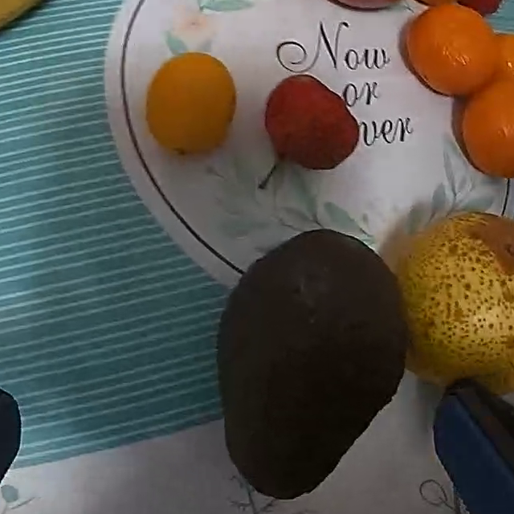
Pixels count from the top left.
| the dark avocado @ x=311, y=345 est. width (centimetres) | 7.0 |
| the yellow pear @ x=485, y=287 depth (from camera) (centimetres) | 13.7 |
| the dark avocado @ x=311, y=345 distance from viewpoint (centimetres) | 12.2 |
